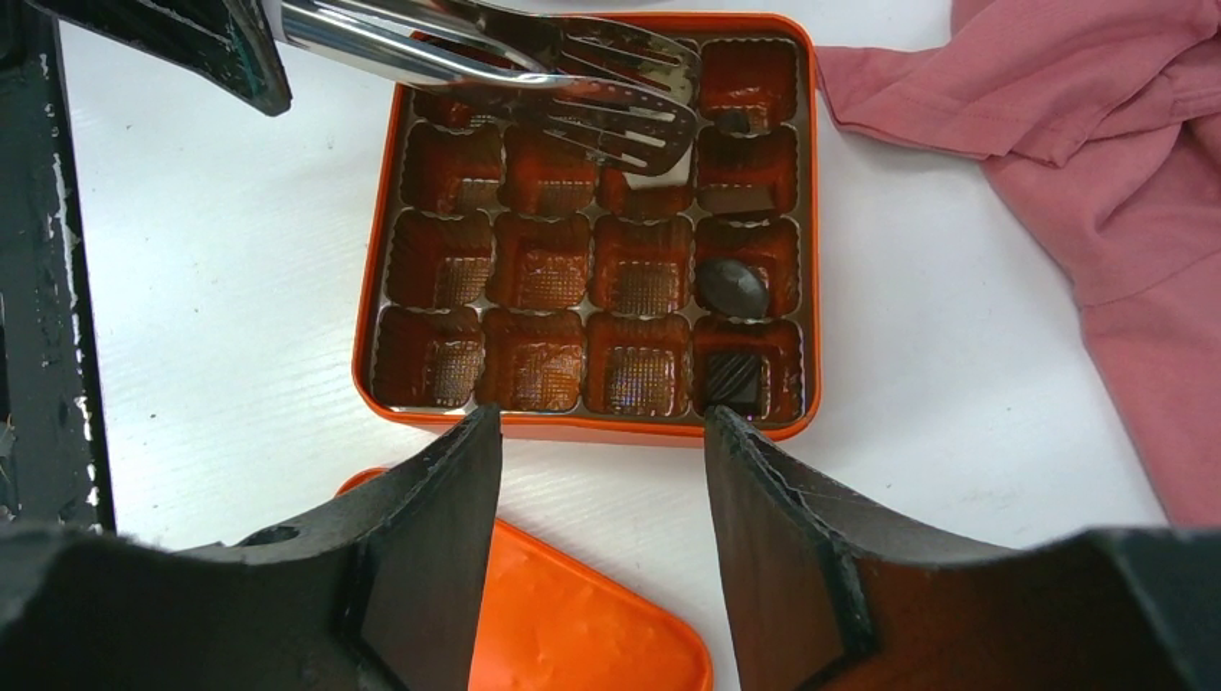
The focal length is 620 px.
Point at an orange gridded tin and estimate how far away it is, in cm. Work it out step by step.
Pixel: (544, 315)
Opposite edges: (374, 232), (817, 224)
Size in pixels = sqrt((817 - 374)^2 + (232 - 224)^2) = 443 px
Actual size: about 18.5 cm
Depth = focal length * actual size / size in pixels = 620 * 18.5 / 443 = 25.9 cm
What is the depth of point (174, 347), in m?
0.318
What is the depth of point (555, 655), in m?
0.265
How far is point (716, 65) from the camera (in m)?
0.286
